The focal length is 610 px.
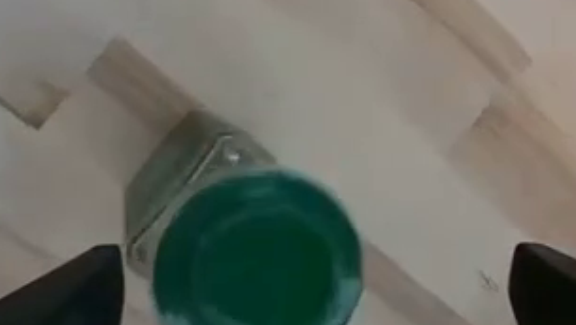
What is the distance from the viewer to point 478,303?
0.27m

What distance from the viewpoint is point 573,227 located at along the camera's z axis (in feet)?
0.90

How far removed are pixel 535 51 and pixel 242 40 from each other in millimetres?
124

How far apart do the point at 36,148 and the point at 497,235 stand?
0.621 feet

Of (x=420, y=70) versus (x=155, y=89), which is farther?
(x=420, y=70)

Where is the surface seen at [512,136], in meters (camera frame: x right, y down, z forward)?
(0.095, -0.011, 0.259)

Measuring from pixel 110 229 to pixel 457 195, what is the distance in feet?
0.46

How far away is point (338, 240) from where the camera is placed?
0.13 metres

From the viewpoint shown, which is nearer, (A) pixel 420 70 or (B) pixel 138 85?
(B) pixel 138 85

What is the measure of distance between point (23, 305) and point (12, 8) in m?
0.15

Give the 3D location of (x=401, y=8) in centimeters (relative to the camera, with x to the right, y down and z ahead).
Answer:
(4.4, -6.0, 23.9)

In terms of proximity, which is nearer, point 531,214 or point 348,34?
point 348,34

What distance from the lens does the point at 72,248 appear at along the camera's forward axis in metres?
0.22

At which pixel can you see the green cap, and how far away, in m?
[254,271], 0.123 m

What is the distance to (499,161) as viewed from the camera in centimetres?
26.0

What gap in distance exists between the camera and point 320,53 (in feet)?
0.77

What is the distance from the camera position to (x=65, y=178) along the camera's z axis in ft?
0.71

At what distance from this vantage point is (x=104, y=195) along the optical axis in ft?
0.72
